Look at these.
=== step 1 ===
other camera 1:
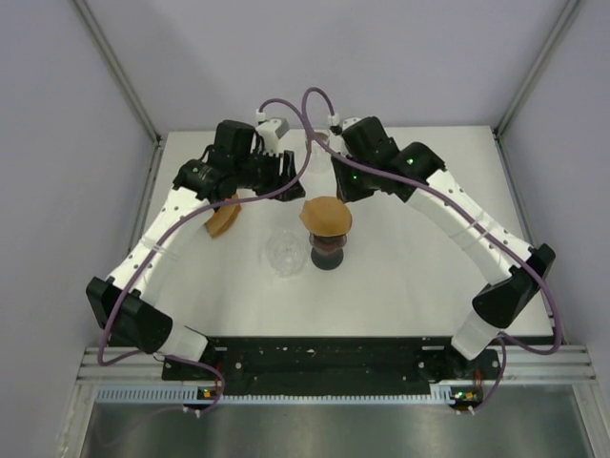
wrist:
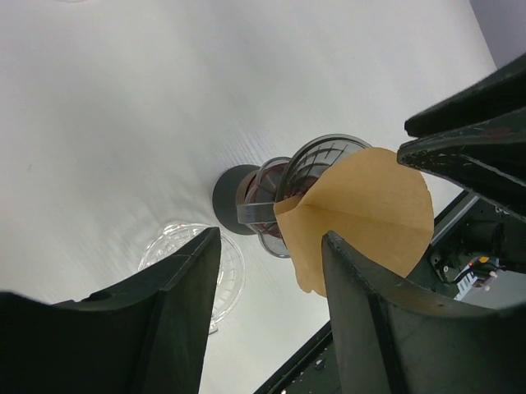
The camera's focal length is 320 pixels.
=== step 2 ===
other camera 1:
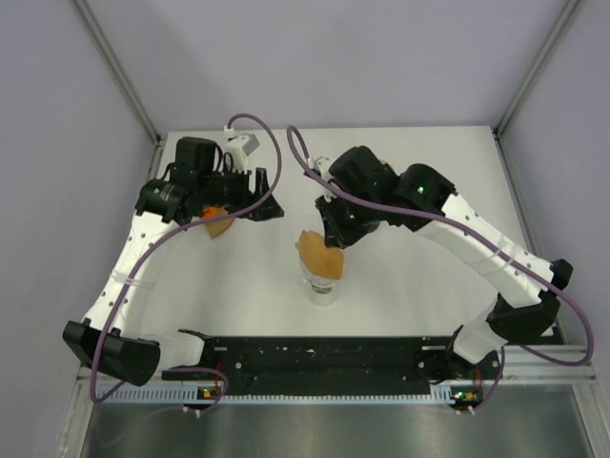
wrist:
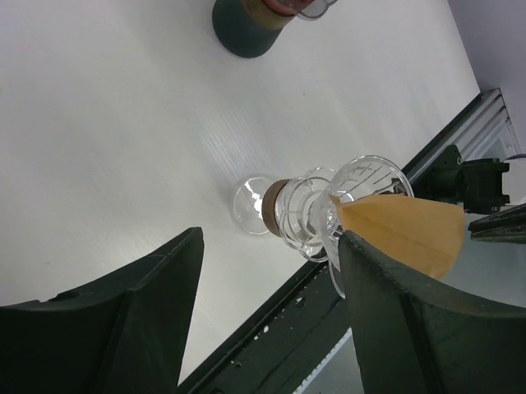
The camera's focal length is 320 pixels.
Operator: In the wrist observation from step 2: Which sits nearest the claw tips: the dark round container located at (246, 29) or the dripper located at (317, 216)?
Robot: The dripper
